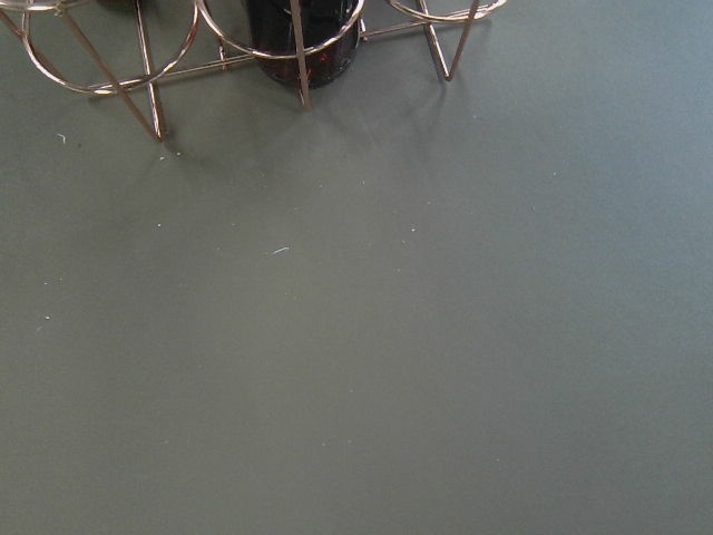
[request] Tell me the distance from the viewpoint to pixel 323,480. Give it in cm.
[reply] About 27.3 cm.
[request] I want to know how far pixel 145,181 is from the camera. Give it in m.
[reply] About 0.308 m.
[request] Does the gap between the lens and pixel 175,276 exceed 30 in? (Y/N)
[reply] N.
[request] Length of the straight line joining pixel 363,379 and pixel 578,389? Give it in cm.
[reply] About 11.9 cm.
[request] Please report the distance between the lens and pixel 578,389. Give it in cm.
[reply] About 28.7 cm.
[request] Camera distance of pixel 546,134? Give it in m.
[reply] About 0.320 m.
